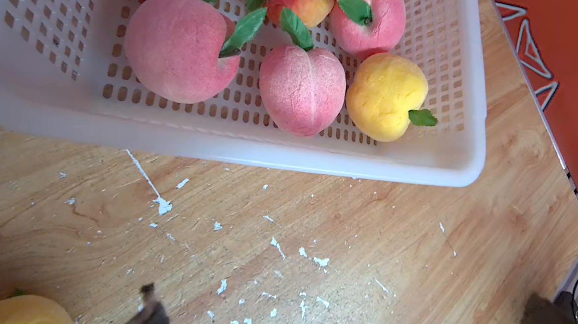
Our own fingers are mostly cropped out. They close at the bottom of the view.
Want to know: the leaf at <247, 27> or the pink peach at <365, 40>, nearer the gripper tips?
the leaf
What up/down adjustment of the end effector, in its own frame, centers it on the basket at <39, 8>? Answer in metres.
up 0.058 meters
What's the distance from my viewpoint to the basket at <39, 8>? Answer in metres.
0.192 meters
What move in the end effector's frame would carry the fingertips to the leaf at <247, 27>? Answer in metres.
left 0.064 meters / up 0.037 meters / forward 0.191 meters
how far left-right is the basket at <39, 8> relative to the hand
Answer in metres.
left 0.168 meters
